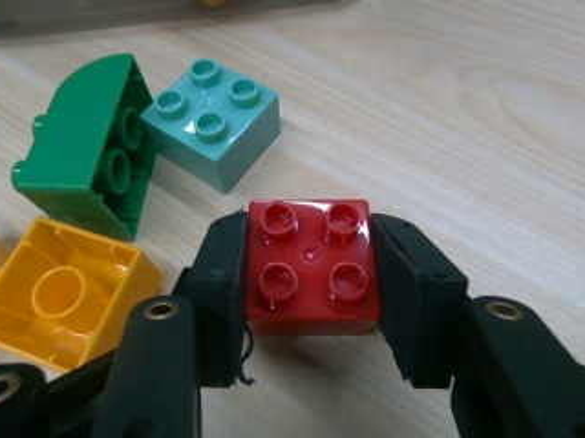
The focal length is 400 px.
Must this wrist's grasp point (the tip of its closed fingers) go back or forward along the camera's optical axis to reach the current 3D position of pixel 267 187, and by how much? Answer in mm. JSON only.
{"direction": "forward", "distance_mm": 18}

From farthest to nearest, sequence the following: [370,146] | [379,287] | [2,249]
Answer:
[370,146] > [2,249] > [379,287]

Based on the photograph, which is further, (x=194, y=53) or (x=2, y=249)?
(x=194, y=53)

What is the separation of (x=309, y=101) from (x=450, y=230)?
68 millimetres

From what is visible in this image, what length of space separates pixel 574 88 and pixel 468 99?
0.040 metres

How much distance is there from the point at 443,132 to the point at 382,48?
4.6cm

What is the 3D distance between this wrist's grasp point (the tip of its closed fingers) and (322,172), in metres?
0.032

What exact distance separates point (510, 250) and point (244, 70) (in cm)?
11.4

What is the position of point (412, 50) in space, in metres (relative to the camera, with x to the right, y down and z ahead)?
(0.048, -0.067, 0.160)

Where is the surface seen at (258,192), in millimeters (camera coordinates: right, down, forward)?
(-11, -9, 130)

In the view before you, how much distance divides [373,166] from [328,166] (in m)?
0.015

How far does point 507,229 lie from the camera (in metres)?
0.124

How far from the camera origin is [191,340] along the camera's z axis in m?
0.060

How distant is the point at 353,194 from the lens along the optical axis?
0.425 ft

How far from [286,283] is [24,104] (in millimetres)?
134

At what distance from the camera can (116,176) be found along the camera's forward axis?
115 mm

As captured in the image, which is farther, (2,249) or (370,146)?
(370,146)

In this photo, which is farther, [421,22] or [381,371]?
[421,22]

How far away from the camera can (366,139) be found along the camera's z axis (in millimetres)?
139

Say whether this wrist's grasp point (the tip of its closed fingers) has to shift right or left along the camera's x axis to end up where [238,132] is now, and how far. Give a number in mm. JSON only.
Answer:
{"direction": "left", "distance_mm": 20}

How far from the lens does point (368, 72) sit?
6.08 inches

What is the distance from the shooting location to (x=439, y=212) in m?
0.126

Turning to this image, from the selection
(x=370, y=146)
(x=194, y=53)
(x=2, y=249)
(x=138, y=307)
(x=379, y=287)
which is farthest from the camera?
(x=194, y=53)

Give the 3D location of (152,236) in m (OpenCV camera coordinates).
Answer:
(-0.044, 0.005, 0.123)

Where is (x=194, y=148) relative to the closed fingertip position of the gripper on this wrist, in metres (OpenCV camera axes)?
(-0.032, -0.029, 0.002)

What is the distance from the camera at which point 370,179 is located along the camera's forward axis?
132 millimetres

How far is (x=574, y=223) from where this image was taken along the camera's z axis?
12.5 centimetres
